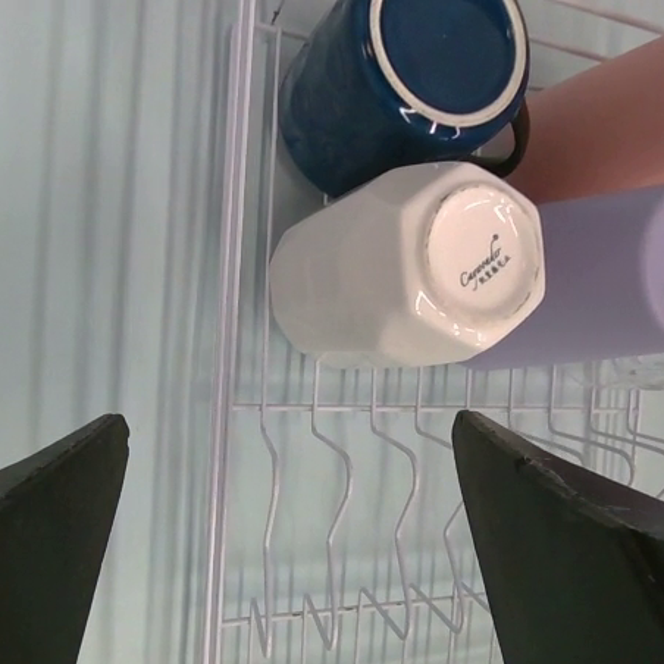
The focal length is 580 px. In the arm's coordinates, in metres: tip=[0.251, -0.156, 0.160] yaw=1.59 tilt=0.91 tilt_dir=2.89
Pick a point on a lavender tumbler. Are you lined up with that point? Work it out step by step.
Lavender tumbler: at (651, 268)
Going straight down, the gripper lands at: (192, 386)
Error right in the image ~ 0.133 m
Error up in the image ~ 0.046 m
Image right, in the arm's axes = (cos(yaw), sin(yaw)) = (cos(1.59), sin(1.59)) = (-0.019, 1.000)
Image up, in the arm's axes = (-sin(yaw), cos(yaw)) = (-1.000, -0.019)
Move = error right * image right + error up * image up = 0.133 * (-0.019, 1.000) + 0.046 * (-1.000, -0.019) = (-0.049, 0.132) m
Target = tip + move = (0.251, -0.156) + (-0.049, 0.132) = (0.202, -0.024) m
Length of the move = sqrt((-0.049)**2 + 0.132**2) = 0.141 m
Lined up (within 0.02 m)? 0.141 >= 0.02, so no
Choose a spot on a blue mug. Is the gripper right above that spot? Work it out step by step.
Blue mug: at (397, 81)
Going straight down, the gripper lands at: (192, 386)
Error right in the image ~ 0.060 m
Error up in the image ~ 0.120 m
Image right, in the arm's axes = (cos(yaw), sin(yaw)) = (cos(1.59), sin(1.59)) = (-0.019, 1.000)
Image up, in the arm's axes = (-sin(yaw), cos(yaw)) = (-1.000, -0.019)
Move = error right * image right + error up * image up = 0.060 * (-0.019, 1.000) + 0.120 * (-1.000, -0.019) = (-0.121, 0.058) m
Target = tip + move = (0.251, -0.156) + (-0.121, 0.058) = (0.130, -0.098) m
Length of the move = sqrt((-0.121)**2 + 0.058**2) = 0.134 m
Lined up (within 0.02 m)? 0.134 >= 0.02, so no
